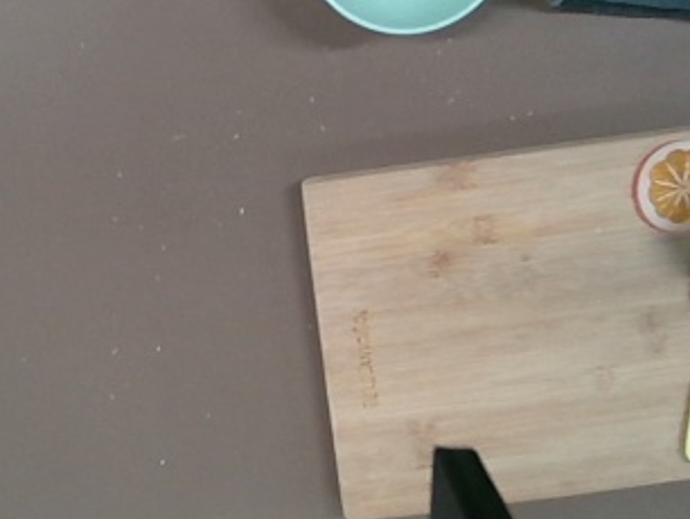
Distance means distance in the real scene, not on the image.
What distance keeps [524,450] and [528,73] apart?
0.814 feet

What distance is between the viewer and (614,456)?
24.45 inches

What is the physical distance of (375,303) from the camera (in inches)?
22.40

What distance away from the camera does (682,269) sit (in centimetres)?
58.2

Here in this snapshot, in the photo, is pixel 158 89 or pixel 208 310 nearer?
pixel 158 89

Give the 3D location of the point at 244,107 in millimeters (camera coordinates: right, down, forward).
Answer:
(-63, -95, 535)

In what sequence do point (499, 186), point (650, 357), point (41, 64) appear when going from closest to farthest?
1. point (41, 64)
2. point (499, 186)
3. point (650, 357)

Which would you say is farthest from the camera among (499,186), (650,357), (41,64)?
(650,357)

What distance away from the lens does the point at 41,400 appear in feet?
1.908

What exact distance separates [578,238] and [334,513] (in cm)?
25.0

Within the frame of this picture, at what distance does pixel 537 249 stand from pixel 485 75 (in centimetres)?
11.4

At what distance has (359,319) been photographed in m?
0.572

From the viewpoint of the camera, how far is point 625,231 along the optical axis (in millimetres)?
571

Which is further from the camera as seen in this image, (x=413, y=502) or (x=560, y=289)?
(x=413, y=502)

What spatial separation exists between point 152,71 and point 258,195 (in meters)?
0.103

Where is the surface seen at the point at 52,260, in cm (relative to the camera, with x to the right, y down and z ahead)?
(-18.9, 0.1, 55.3)

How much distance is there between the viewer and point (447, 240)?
0.560m

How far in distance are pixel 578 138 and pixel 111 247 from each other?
11.98 inches

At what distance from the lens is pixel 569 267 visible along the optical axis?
574 millimetres

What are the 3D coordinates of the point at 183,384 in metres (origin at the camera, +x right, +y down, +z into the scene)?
(-0.108, 0.083, 0.588)

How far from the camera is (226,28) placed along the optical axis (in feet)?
1.703

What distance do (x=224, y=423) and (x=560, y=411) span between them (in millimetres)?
221

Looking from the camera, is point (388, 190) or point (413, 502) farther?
point (413, 502)
